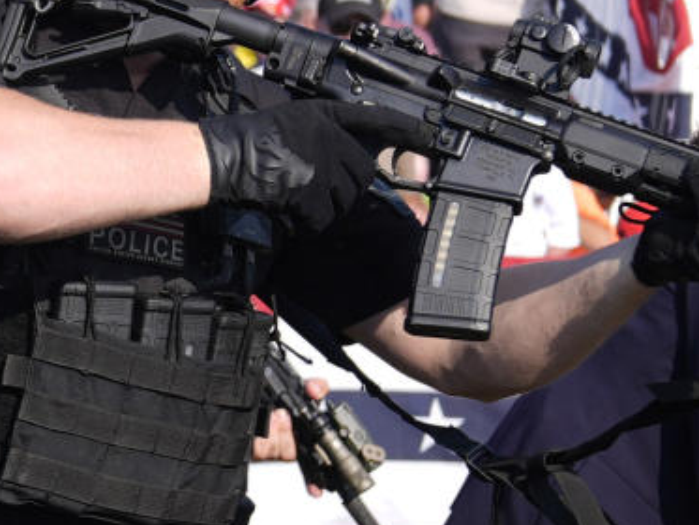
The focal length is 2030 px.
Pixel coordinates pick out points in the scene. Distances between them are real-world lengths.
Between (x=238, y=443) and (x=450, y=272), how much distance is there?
0.38 meters

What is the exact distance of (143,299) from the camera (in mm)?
2712

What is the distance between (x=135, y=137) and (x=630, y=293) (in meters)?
0.70

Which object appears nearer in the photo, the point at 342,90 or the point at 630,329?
the point at 342,90

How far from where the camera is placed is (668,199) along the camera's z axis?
8.58ft

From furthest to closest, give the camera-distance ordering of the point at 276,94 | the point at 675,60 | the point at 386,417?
the point at 675,60 > the point at 386,417 > the point at 276,94

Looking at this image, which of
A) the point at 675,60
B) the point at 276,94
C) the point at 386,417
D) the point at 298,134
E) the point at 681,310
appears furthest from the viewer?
the point at 675,60

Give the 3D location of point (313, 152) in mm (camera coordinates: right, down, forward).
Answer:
(-44, -137, 2527)

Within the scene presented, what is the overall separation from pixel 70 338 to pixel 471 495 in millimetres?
1492

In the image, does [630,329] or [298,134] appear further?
[630,329]

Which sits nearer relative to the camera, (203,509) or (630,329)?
(203,509)

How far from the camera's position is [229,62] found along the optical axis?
2868 millimetres

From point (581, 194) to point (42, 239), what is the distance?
7.24m

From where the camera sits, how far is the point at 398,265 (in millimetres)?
2958

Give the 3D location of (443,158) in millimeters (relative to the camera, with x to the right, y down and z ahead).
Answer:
(127, -141, 2738)

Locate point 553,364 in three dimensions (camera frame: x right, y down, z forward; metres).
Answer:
(0.29, 0.14, 2.83)

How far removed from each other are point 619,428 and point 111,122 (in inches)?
36.1

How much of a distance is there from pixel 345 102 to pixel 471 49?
362 inches

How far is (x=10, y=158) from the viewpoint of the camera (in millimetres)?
2338

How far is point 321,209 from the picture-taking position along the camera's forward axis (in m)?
2.54

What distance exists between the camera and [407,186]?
2.74 metres

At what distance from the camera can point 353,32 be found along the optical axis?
9.10 feet

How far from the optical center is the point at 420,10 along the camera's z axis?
476 inches
